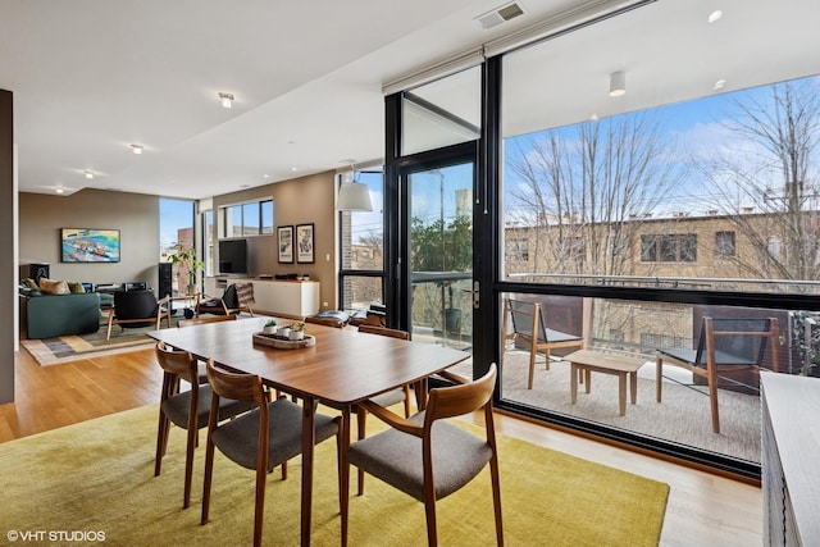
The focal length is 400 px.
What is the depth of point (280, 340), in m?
2.143
